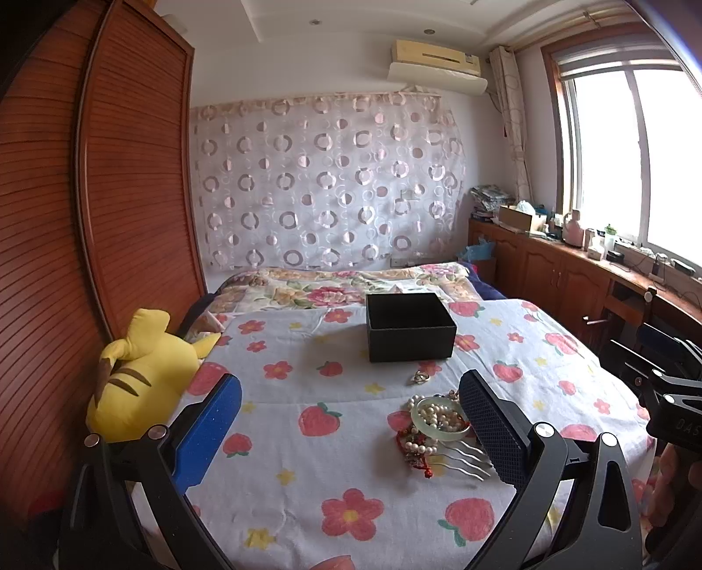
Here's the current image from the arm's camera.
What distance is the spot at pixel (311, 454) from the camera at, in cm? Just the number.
24.7

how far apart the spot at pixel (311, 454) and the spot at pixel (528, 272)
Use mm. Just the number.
1842

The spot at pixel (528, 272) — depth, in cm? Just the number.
155.0

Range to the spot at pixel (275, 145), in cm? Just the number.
184.0

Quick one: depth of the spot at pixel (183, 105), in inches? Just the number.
34.0

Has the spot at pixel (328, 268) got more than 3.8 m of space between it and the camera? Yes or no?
No.

